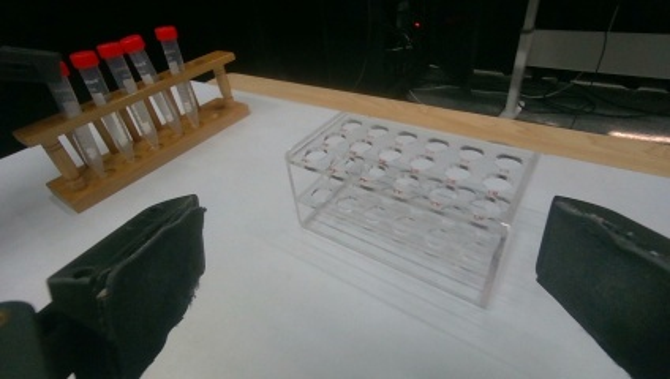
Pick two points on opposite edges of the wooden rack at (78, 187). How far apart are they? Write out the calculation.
Real span ~ 21.4 cm
Edge pixels: (58, 167), (232, 95)
Apparent span = sqrt((232 - 58)**2 + (167 - 95)**2) = 188 px
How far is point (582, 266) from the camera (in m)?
0.074
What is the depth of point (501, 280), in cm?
23.1
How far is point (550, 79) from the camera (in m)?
1.840
